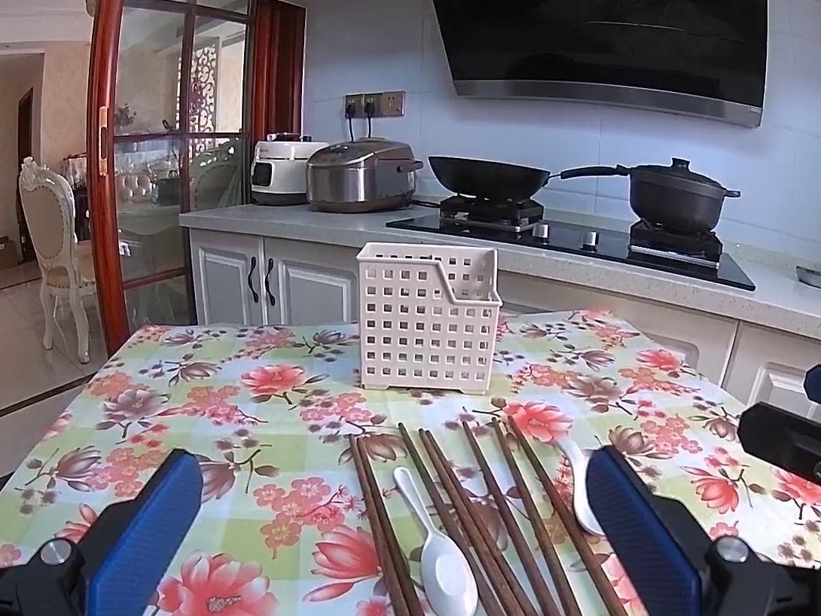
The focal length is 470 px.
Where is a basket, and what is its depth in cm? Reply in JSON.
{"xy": [427, 301], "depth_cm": 46.9}
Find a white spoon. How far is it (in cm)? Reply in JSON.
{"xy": [448, 580], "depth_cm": 24.9}
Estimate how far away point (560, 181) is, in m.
1.29
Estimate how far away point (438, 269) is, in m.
0.46
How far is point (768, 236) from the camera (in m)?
0.98
